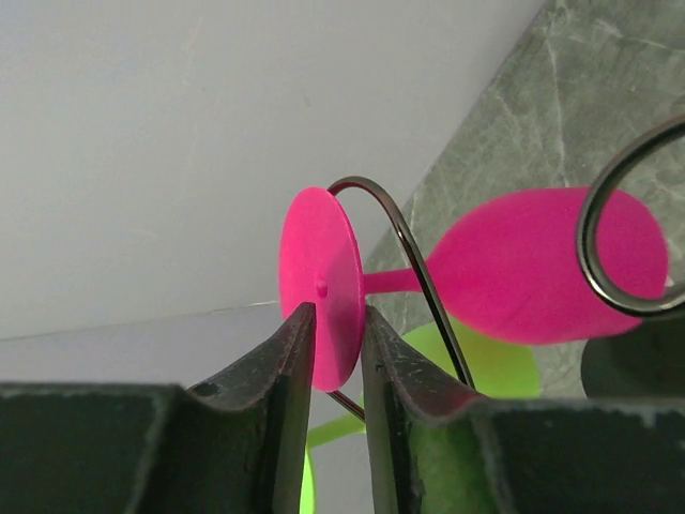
Q1. For this image, determine the depth of the point at (188, 326). Round it.
A1. ~54 cm

Q2. What's the depth to the point at (361, 125)? Round it.
A2. ~45 cm

Q3. how far between the point at (215, 228) and the point at (361, 125)
Round it.
A3. ~19 cm

Q4. Depth estimate for the point at (350, 356), please. Round it.
A4. ~14 cm

Q5. Guess how far the point at (335, 333) is from the lens. Round it.
A5. ~15 cm

Q6. What's the range from the camera to the point at (521, 448)? Round it.
A6. ~3 cm

Q7. How far away does the point at (121, 81) sit from the point where this was shot? Round it.
A7. ~31 cm

Q8. How far are the point at (521, 448) and the point at (188, 326) from each other? Round it.
A8. ~56 cm

